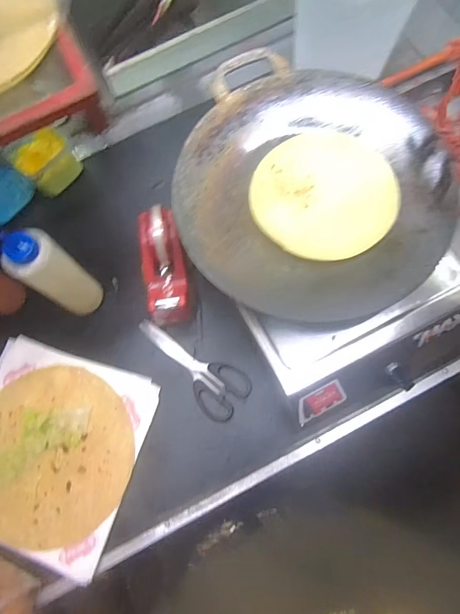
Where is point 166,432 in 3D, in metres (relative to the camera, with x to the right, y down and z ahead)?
(-0.095, 0.188, 0.541)

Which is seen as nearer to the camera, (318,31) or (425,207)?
(425,207)

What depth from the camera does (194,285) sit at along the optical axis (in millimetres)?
593

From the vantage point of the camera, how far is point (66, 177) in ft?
2.154

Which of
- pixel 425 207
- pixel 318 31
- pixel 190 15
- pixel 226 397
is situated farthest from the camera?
pixel 190 15

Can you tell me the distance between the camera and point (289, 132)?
0.497m

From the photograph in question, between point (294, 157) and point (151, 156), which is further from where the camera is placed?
point (151, 156)

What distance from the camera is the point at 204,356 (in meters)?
0.570

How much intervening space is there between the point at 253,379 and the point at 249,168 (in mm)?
301

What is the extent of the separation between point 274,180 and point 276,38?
397mm

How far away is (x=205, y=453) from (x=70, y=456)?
0.660ft

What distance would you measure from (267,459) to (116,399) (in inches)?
9.54

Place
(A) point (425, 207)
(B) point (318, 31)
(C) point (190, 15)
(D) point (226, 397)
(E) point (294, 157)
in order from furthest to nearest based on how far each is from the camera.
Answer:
(C) point (190, 15) → (B) point (318, 31) → (D) point (226, 397) → (E) point (294, 157) → (A) point (425, 207)

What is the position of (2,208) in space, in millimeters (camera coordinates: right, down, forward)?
(-428, -186, 677)

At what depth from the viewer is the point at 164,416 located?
546 mm

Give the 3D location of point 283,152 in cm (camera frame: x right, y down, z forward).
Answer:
(7.1, -20.7, 49.4)

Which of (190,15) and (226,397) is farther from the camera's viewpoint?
(190,15)

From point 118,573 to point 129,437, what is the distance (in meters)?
0.171

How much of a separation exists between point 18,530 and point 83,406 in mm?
183

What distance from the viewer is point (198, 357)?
56.9 cm

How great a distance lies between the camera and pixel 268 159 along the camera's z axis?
1.612ft

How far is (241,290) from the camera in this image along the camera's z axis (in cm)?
44.2

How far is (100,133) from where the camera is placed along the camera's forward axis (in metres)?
0.706
